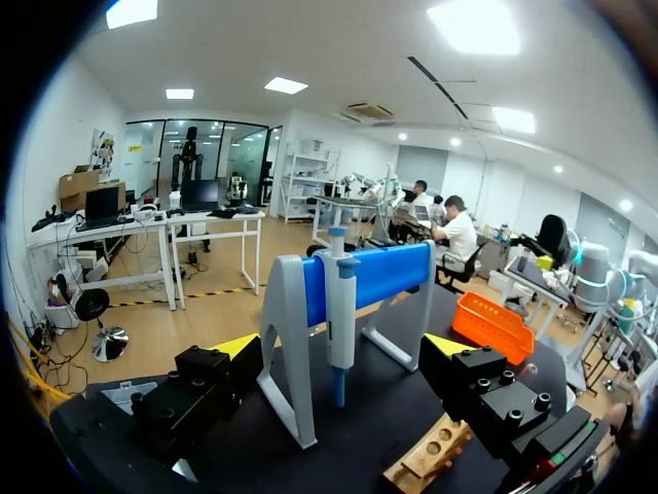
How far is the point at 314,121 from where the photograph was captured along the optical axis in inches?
165.26

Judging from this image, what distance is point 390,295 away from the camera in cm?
29.9

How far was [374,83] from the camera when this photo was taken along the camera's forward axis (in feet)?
7.70

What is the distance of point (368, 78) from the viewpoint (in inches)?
87.05

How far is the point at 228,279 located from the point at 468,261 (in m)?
2.52

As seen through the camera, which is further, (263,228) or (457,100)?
(263,228)

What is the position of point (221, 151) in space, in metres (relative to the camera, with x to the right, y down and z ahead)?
(-2.913, -2.613, 4.361)

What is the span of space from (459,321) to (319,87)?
12.256 ft

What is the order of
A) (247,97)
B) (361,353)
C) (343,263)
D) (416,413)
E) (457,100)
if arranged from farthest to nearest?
1. (247,97)
2. (457,100)
3. (361,353)
4. (416,413)
5. (343,263)

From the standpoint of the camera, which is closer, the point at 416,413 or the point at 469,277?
the point at 416,413

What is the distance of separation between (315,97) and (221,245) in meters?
3.07

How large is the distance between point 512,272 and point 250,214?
2178 mm

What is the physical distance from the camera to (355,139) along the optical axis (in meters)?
4.99

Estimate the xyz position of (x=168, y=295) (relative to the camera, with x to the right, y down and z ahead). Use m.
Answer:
(-1.351, 0.301, 1.311)

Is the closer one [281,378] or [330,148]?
[281,378]

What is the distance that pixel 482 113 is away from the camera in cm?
215.7

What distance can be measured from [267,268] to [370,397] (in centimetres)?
227.7

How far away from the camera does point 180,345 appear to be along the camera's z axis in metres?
1.10

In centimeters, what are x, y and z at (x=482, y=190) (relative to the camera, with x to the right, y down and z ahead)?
(347.6, -162.3, 431.2)

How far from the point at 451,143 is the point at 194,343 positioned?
18.205ft

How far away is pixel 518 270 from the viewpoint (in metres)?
1.48

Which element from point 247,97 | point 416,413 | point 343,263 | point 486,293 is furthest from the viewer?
point 247,97

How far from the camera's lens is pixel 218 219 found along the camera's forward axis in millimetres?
1384
